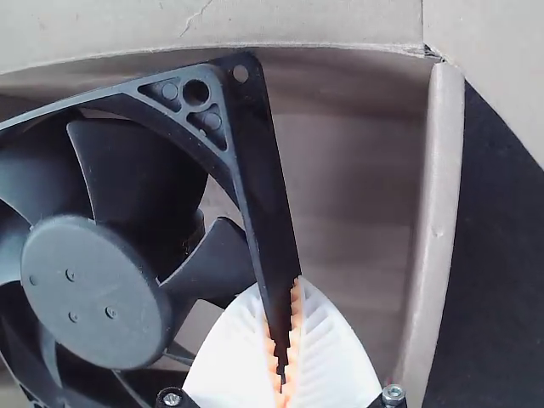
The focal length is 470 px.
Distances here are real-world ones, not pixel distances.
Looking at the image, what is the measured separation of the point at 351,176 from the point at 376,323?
6.1cm

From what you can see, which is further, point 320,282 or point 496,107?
point 320,282

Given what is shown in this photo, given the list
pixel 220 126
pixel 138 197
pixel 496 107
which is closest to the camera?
pixel 220 126

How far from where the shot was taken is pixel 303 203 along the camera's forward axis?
0.19 metres

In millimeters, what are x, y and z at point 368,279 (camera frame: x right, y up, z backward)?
(36, -26, -183)

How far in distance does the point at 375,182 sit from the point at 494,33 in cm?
8.1

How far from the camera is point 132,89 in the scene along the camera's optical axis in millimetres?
104

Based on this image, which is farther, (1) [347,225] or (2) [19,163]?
(1) [347,225]

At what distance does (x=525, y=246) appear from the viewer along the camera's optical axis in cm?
16.4

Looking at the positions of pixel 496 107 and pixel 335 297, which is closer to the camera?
pixel 496 107

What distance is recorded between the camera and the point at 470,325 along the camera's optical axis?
0.572 feet

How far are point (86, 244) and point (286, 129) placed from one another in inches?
3.73

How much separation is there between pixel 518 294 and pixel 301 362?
10.9 cm

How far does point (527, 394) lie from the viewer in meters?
0.17

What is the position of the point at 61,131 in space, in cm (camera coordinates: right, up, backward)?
(-6.6, 2.5, -12.6)

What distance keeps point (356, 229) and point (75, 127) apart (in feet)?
0.37

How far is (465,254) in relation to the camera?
6.77 inches

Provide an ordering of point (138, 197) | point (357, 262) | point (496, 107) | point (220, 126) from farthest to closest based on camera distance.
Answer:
point (357, 262)
point (496, 107)
point (138, 197)
point (220, 126)

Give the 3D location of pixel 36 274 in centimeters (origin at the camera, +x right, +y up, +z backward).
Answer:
(-7.9, -2.0, -13.4)

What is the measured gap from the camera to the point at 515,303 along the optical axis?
0.17m

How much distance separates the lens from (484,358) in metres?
0.17

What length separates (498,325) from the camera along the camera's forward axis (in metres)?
0.17

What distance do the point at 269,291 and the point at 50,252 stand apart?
6.9cm
